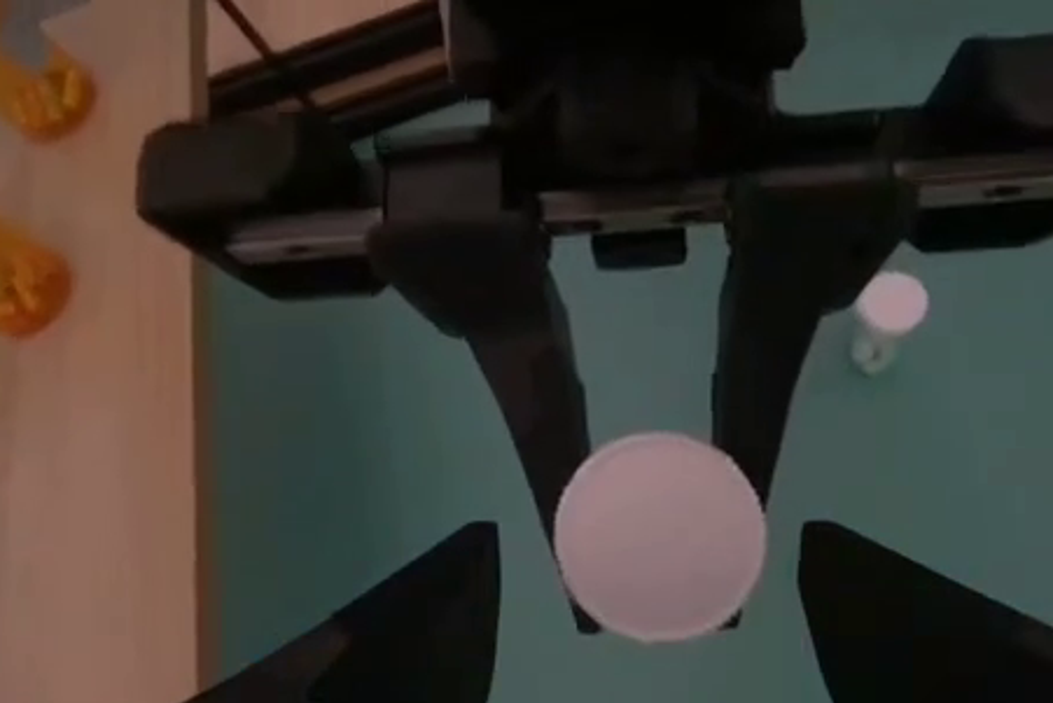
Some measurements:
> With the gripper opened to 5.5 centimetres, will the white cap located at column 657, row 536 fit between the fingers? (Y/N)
Y.
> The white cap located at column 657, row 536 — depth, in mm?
It's 94 millimetres away.
